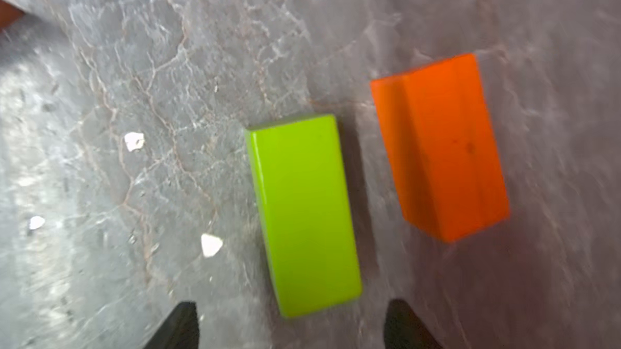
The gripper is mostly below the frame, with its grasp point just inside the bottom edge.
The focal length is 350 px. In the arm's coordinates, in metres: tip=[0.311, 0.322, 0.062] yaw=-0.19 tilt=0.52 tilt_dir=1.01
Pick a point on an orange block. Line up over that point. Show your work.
Orange block: at (442, 146)
Going straight down, the gripper lands at: (276, 289)
Error right in the picture ≈ 0.060 m
Error up in the picture ≈ 0.045 m
Picture right, in the arm's axes = (cos(yaw), sin(yaw)) = (cos(-0.19), sin(-0.19)) = (0.982, -0.189)
Picture up, in the arm's axes = (-sin(yaw), cos(yaw)) = (0.189, 0.982)
Move = error right * picture right + error up * picture up = 0.060 * (0.982, -0.189) + 0.045 * (0.189, 0.982) = (0.067, 0.033) m
Goal = tip + move = (0.311, 0.322) + (0.067, 0.033) = (0.378, 0.355) m
Length of the move = sqrt(0.067^2 + 0.033^2) = 0.075 m
Lined up before moving (within 0.02 m)? 0.075 >= 0.02, so no
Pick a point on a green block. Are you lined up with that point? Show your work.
Green block: at (305, 216)
Going straight down, the gripper lands at: (276, 289)
Error right in the picture ≈ 0.010 m
Error up in the picture ≈ 0.023 m
Picture right, in the arm's axes = (cos(yaw), sin(yaw)) = (cos(-0.19), sin(-0.19)) = (0.982, -0.189)
Picture up, in the arm's axes = (-sin(yaw), cos(yaw)) = (0.189, 0.982)
Move = error right * picture right + error up * picture up = 0.010 * (0.982, -0.189) + 0.023 * (0.189, 0.982) = (0.014, 0.021) m
Goal = tip + move = (0.311, 0.322) + (0.014, 0.021) = (0.325, 0.343) m
Length of the move = sqrt(0.014^2 + 0.021^2) = 0.025 m
Lined up (within 0.02 m)? 0.025 >= 0.02, so no
